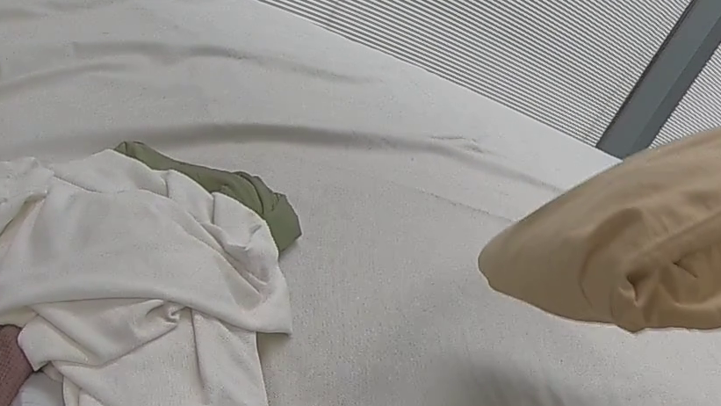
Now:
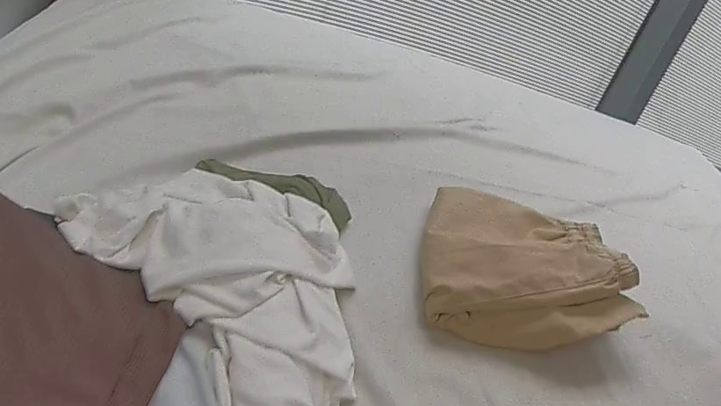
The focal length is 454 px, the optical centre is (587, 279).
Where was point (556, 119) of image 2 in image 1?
[554, 151]
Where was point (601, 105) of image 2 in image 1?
[600, 144]
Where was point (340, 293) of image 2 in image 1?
[265, 339]
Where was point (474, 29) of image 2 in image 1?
[475, 49]
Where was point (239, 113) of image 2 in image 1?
[189, 95]
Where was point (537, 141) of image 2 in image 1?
[537, 170]
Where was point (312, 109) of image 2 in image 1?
[279, 102]
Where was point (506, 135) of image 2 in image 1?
[503, 161]
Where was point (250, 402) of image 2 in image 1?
out of view
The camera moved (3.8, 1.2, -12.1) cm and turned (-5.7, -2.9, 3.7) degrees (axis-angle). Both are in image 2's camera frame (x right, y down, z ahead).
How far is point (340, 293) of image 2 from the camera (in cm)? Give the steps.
Match in image 1: (265, 339)
Lens distortion: too large to triangulate
Estimated depth ≈ 39.5 cm
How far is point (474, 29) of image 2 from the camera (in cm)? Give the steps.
Match in image 1: (475, 49)
Lens distortion: too large to triangulate
Estimated depth ≈ 120.3 cm
